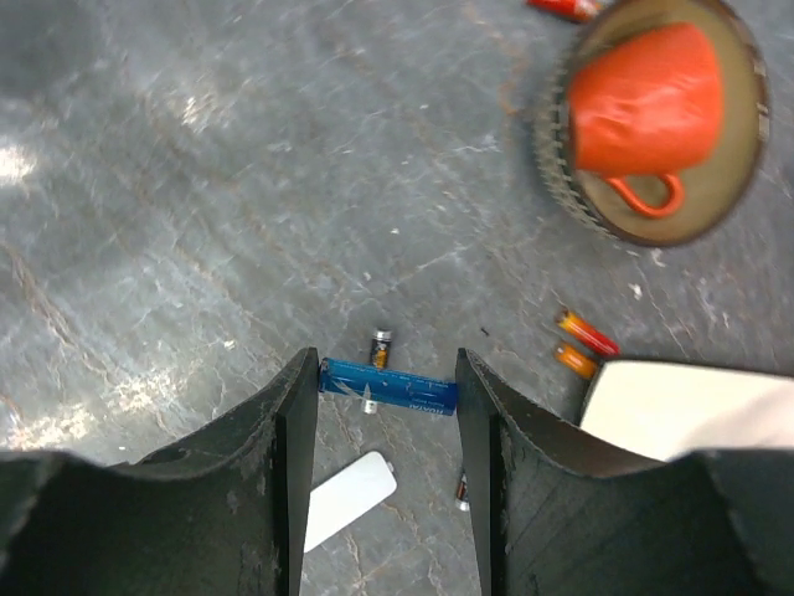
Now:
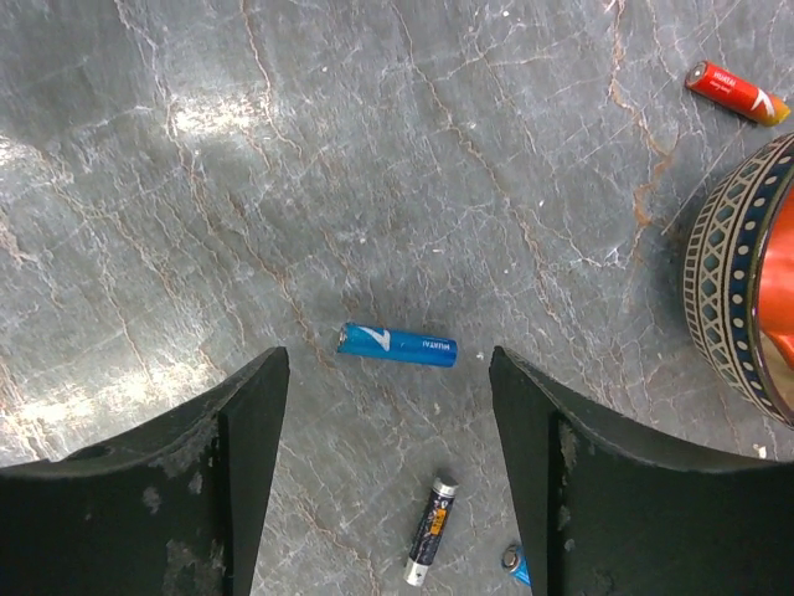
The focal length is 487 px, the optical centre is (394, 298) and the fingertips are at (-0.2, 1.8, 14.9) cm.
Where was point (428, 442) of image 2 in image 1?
[365, 303]
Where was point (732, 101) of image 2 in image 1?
[560, 9]
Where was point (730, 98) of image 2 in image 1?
[558, 7]
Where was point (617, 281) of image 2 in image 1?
[495, 162]
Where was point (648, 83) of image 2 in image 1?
[497, 3]
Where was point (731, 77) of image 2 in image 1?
out of view
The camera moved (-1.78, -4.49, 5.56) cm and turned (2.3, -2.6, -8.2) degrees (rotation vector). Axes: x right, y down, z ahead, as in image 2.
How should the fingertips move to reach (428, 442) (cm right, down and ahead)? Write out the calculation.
Same point in image 1: (365, 303)
Lens distortion: small
With the camera's turn undone = (365, 303) rotated by (-2.3, 2.6, 8.2) degrees = (385, 320)
Shift in y = 320 - 442 = -122 px
Pixels from centre = 320 - 298 = 22 px
Depth = (focal length · move down - pixels from centre · move ahead) / shift = (487 · (-4.49) - 22 · 5.56) / (-122) = (-2186.63 - 122.32) / (-122) = -2308.95 / (-122) = 18.9 cm
Right of the camera = (x - centre x) · depth / focal length = (428 - 394) · 18.9 / 487 = 1.3 cm
Down from the camera = (y - centre y) · depth / focal length = (442 - 298) · 18.9 / 487 = 5.6 cm
From the fingertips = (right, down, depth) - fingertips = (1.3, 5.6, 18.9) - (-0.2, 1.8, 14.9) = (1.5, 3.8, 4.0) cm
Between the fingers? no
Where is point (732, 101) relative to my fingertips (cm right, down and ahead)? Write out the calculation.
Same point in image 1: (560, 9)
Lens distortion: small
With the camera's turn undone = (560, 9) rotated by (-2.3, 2.6, 8.2) degrees = (619, 58)
Shift in x = 619 - 732 = -113 px
Pixels from centre = 619 - 394 = 225 px
Depth = (focal length · move right - pixels from centre · move ahead) / shift = (487 · (-1.78) - 225 · 5.56) / (-113) = (-866.86 - 1251) / (-113) = -2117.86 / (-113) = 18.7 cm
Right of the camera ≈ 13.1 cm
Down from the camera ≈ -7.7 cm
From the fingertips = (right, down, depth) - fingertips = (13.1, -7.7, 18.7) - (-0.2, 1.8, 14.9) = (13.3, -9.5, 3.8) cm
Between the fingers? no
